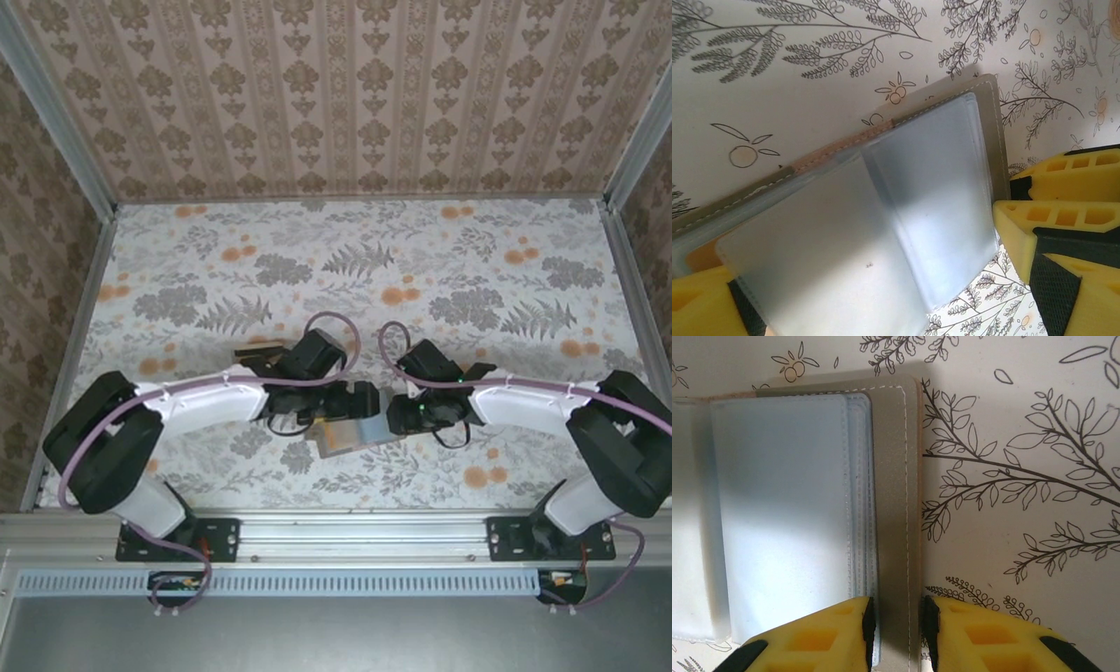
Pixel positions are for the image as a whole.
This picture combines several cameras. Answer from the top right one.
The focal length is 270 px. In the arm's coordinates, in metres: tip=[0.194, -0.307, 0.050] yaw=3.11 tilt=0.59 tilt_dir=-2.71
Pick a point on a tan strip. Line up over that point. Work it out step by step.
Tan strip: pixel (840, 146)
Going straight down, the gripper lands at: (878, 245)
Gap right in the picture ≈ -0.008 m
Gap up in the picture ≈ 0.040 m
Picture right, in the arm's axes = (cos(yaw), sin(yaw)) = (cos(3.11), sin(3.11)) = (-1.000, 0.032)
Picture up, in the arm's axes = (-sin(yaw), cos(yaw)) = (-0.032, -1.000)
Move = gap right × picture right + gap up × picture up = -0.008 × (-1.000, 0.032) + 0.040 × (-0.032, -1.000) = (0.007, -0.040) m
New position = tip + move = (0.194, -0.307) + (0.007, -0.040) = (0.201, -0.347) m
Length of the move = √(0.007² + (-0.040)²) = 0.041 m
Already lined up (within 0.02 m)? 0.041 ≥ 0.02, so no
